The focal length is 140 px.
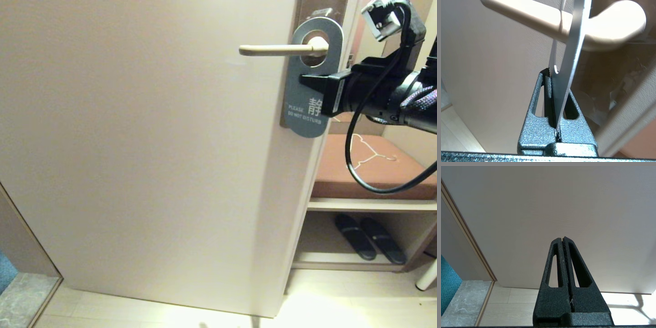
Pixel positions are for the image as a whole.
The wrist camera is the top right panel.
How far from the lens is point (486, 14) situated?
26.3cm

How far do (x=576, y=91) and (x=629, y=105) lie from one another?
0.192 ft

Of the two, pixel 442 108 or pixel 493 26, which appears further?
pixel 442 108

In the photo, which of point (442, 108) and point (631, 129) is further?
point (442, 108)

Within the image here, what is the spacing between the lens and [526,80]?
0.270 m

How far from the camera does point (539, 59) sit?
220 mm

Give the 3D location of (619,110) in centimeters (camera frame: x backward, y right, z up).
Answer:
(-16.7, 7.9, -3.3)

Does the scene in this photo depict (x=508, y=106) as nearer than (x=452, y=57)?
Yes

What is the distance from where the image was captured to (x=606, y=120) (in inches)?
7.18

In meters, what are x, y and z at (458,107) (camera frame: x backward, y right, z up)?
(-0.919, -0.601, -0.175)

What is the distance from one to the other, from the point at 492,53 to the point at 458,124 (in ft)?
3.320

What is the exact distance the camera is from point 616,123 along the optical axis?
0.180 m

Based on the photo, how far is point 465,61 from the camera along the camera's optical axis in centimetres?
45.1

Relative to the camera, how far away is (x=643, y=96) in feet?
0.489

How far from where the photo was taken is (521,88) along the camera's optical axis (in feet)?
0.955

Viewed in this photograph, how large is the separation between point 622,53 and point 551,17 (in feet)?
0.267

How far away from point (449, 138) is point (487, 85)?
85.9 centimetres
